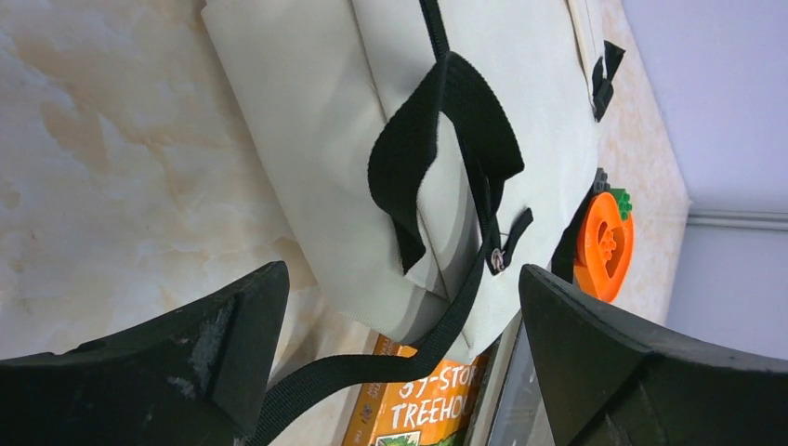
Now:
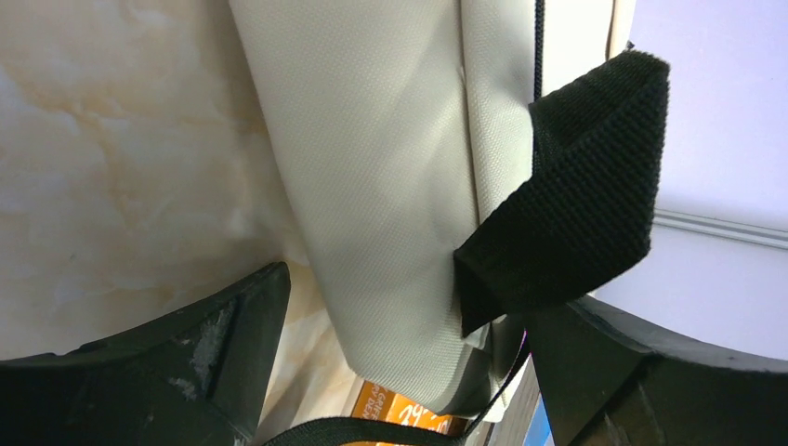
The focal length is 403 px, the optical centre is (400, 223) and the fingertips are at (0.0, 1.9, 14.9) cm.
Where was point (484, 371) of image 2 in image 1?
[442, 313]
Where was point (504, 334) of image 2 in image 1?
[455, 279]
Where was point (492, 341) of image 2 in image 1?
[445, 288]
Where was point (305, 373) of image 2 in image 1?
[316, 333]
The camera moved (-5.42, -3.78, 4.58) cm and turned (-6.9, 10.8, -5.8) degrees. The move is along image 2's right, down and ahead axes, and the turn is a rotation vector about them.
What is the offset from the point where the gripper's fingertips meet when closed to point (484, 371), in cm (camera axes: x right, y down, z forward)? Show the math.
Match in image 1: (442, 313)
Lens distortion: small
Corrected for the turn = (442, 313) rotated by (6.9, -10.8, 5.8) degrees = (359, 263)
Parallax in x = 359 - 484 = -125 px
Pixels from centre = 359 - 400 = -41 px
Depth = (focal length * move right - pixels from centre * move ahead) / parallax = (403 * (-5.42) - (-41) * 4.58) / (-125) = (-2184.26 - (-187.78)) / (-125) = -1996.48 / (-125) = 16.0 cm
Right of the camera = (x - centre x) * depth / focal length = (484 - 400) * 16.0 / 403 = 3.3 cm
Down from the camera = (y - centre y) * depth / focal length = (371 - 223) * 16.0 / 403 = 5.9 cm
From the fingertips = (right, down, depth) - fingertips = (3.3, 5.9, 16.0) - (0.0, 1.9, 14.9) = (3.3, 4.0, 1.1) cm
Would the fingertips close on that exact spot? no
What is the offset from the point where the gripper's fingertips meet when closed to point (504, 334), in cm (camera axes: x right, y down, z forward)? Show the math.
Match in image 1: (455, 279)
Lens distortion: small
Corrected for the turn = (455, 279) rotated by (6.9, -10.8, 5.8) degrees = (375, 231)
Parallax in x = 375 - 504 = -129 px
Pixels from centre = 375 - 400 = -25 px
Depth = (focal length * move right - pixels from centre * move ahead) / parallax = (403 * (-5.42) - (-25) * 4.58) / (-129) = (-2184.26 - (-114.5)) / (-129) = -2069.76 / (-129) = 16.0 cm
Right of the camera = (x - centre x) * depth / focal length = (504 - 400) * 16.0 / 403 = 4.1 cm
Down from the camera = (y - centre y) * depth / focal length = (334 - 223) * 16.0 / 403 = 4.4 cm
From the fingertips = (right, down, depth) - fingertips = (4.1, 4.4, 16.0) - (0.0, 1.9, 14.9) = (4.1, 2.5, 1.1) cm
Would the fingertips close on that exact spot? no
